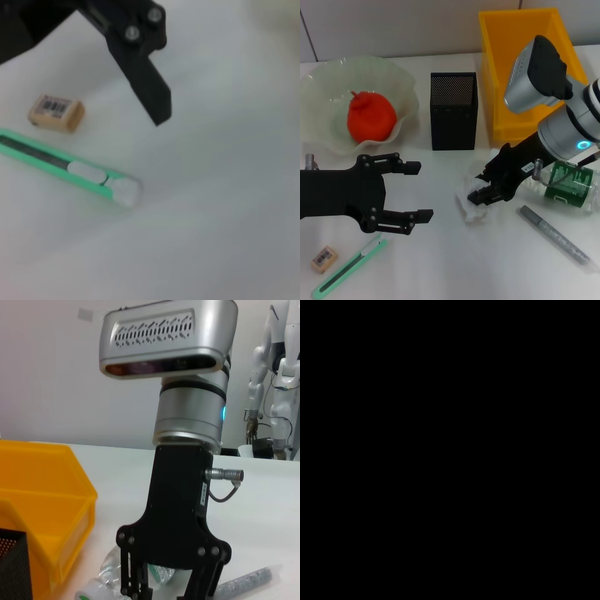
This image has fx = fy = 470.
[INFO] distance between the eraser located at x=56, y=110 and the art knife located at x=61, y=169: 1.9 in
[INFO] the eraser located at x=56, y=110 z-depth: 12.8 in
[INFO] camera proximity the spot at pixel x=2, y=299 vs the spot at pixel x=292, y=57: The spot at pixel x=2, y=299
[INFO] camera range to the art knife located at x=61, y=169: 11.9 in
[INFO] the spot at pixel x=291, y=66 to the spot at pixel x=290, y=254 straight line: 5.2 in
[INFO] the spot at pixel x=232, y=14 distance from viewpoint: 13.9 in
[INFO] the spot at pixel x=221, y=112 z-depth: 12.0 in
[INFO] depth at the spot at pixel x=172, y=228: 10.5 in
